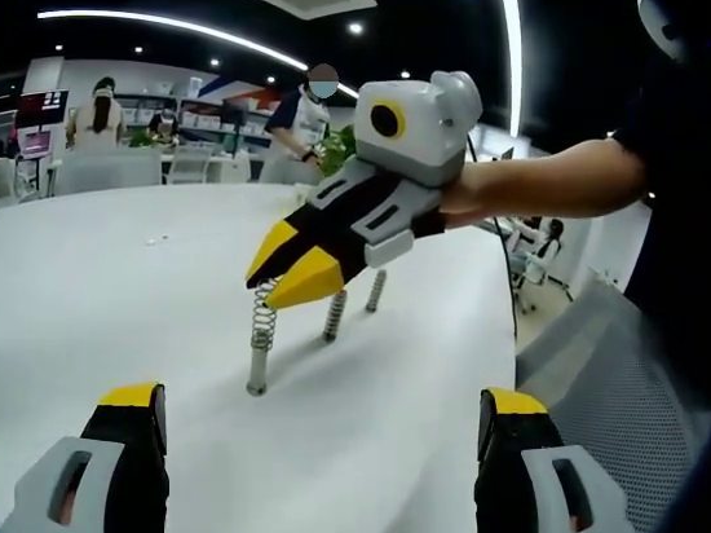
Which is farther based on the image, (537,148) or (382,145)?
(537,148)

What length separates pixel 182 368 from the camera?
0.619ft

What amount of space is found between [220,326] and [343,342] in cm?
13.3

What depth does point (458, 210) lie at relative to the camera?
20.6cm

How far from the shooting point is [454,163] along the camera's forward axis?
0.177 meters

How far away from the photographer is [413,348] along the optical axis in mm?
309

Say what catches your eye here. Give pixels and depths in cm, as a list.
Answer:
- pin (257,370): 18.7 cm

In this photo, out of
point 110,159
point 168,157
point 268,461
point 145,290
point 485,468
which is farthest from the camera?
point 168,157

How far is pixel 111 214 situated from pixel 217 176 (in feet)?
8.346

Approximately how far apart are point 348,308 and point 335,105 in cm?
566.4

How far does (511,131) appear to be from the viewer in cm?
380.1

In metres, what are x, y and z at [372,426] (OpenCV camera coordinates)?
(0.016, 0.128, 0.193)

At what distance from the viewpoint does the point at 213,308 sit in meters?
0.280

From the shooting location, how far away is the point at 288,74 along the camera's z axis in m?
4.259

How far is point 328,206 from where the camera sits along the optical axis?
0.609 feet

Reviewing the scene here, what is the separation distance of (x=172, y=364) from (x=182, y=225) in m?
0.413

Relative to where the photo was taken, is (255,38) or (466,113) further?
(255,38)

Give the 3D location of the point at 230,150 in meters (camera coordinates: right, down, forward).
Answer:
(-1.816, -1.723, 3.488)
